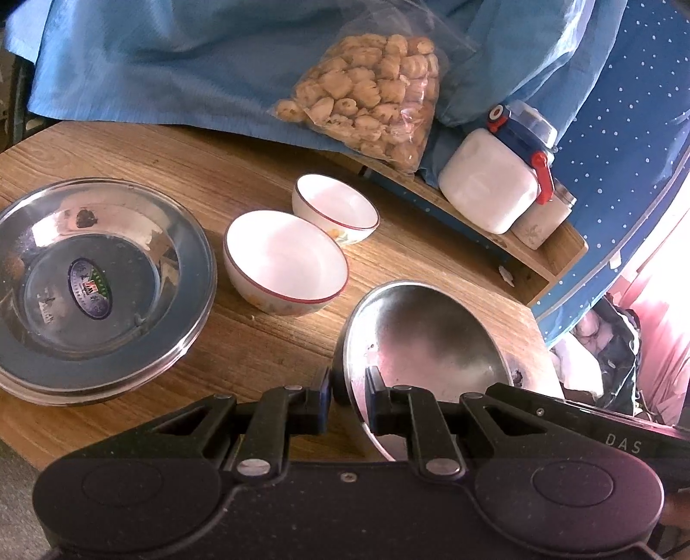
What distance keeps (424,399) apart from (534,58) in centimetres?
36.2

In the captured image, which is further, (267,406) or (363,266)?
(363,266)

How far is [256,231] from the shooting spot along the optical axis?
221mm

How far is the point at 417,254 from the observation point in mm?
380

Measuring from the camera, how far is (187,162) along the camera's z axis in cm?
28.7

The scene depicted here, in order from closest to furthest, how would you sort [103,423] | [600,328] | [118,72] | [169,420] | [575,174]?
[169,420]
[103,423]
[118,72]
[575,174]
[600,328]

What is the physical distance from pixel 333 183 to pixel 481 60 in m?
0.244

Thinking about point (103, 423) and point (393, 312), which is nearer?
point (103, 423)

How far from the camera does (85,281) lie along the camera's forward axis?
5.73 inches

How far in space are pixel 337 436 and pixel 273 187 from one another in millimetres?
262

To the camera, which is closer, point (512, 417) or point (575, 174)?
point (512, 417)

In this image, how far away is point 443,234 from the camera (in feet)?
1.525

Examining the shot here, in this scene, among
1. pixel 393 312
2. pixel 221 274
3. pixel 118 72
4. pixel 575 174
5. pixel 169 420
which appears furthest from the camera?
pixel 575 174

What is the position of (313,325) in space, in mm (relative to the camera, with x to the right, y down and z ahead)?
(-25, 21, 228)

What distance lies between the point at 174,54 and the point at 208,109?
0.107 metres

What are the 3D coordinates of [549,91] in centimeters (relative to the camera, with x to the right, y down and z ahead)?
(26.1, -26.5, 29.5)

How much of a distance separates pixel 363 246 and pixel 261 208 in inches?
4.36

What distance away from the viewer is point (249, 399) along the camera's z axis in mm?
167

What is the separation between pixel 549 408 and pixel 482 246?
1.365ft

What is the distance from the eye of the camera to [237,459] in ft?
0.198

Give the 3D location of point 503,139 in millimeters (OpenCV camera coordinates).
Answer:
(171, -173, 298)

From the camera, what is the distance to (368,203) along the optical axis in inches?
12.70

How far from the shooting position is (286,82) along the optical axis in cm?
34.3
